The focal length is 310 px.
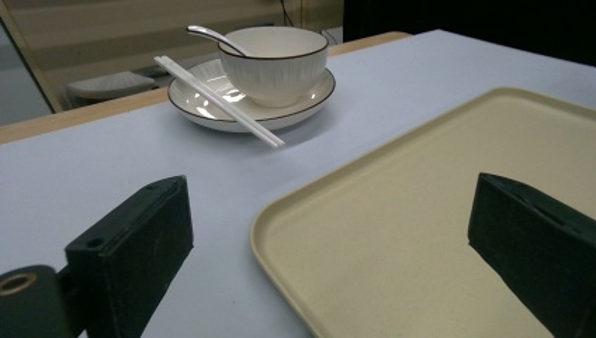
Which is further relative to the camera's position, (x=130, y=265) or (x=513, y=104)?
(x=513, y=104)

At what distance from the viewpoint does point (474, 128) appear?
1.018ft

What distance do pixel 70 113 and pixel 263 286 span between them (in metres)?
0.372

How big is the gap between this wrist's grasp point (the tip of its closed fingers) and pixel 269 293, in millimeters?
92

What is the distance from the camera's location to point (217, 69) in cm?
37.8

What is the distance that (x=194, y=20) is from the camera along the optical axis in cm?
125.4

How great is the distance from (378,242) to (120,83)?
172.2cm

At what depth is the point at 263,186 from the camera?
0.246 m

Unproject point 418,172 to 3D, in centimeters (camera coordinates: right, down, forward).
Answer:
(10.0, 0.3, 25.5)

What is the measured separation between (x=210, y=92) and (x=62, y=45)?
1108mm

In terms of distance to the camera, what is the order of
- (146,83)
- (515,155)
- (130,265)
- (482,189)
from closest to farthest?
(130,265) → (482,189) → (515,155) → (146,83)

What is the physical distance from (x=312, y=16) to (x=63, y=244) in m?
1.587

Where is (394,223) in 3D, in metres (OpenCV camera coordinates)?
(0.067, 0.037, 0.212)

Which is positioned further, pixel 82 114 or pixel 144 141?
pixel 82 114

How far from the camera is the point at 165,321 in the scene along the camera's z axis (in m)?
0.161

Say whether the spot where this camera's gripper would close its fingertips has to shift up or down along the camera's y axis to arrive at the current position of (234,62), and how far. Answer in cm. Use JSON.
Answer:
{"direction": "up", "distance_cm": 10.7}

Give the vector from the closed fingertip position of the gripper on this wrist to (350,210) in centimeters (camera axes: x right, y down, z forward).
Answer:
(2.8, 2.2, 10.8)

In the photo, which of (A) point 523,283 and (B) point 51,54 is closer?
(A) point 523,283

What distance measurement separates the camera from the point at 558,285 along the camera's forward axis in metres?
0.065

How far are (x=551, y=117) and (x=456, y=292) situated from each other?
27.7 centimetres

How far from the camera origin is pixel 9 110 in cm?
106.6

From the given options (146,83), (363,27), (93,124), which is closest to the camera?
(93,124)

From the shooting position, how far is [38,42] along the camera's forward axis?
1018 millimetres

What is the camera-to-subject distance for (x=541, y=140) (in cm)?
29.6

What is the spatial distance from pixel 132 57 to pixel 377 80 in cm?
113.7

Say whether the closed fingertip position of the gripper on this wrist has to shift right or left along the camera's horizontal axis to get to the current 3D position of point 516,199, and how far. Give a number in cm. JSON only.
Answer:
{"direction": "right", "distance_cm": 4.5}

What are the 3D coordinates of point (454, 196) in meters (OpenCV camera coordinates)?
(0.120, 0.021, 0.233)
